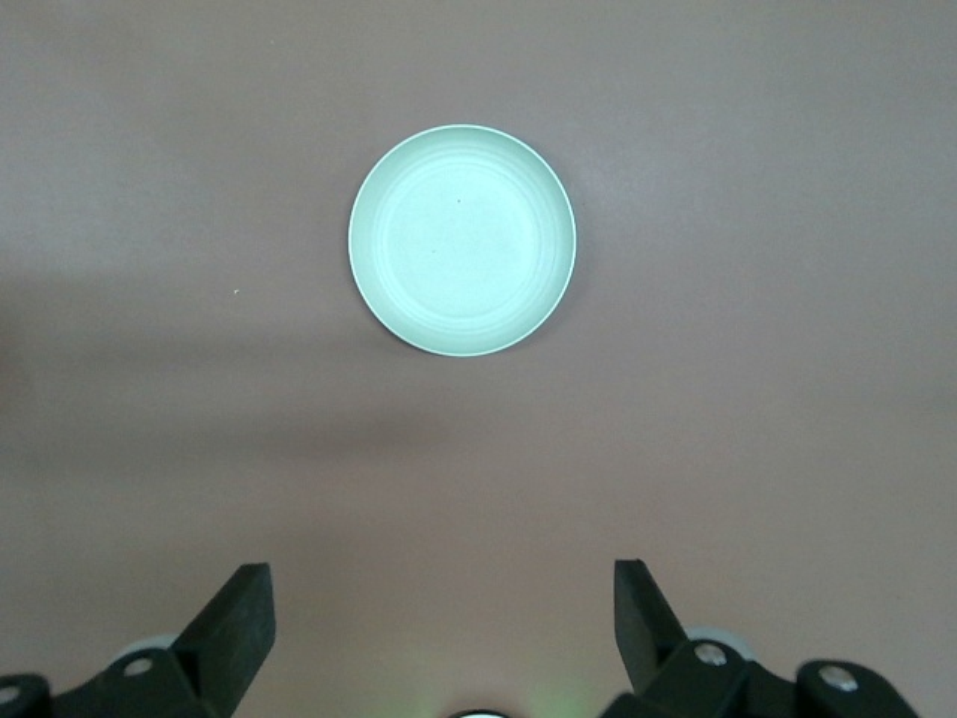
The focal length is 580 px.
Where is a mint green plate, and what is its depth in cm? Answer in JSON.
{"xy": [464, 220], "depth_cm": 58.8}
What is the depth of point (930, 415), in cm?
63.2
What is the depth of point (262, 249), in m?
0.593
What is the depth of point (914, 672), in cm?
69.4
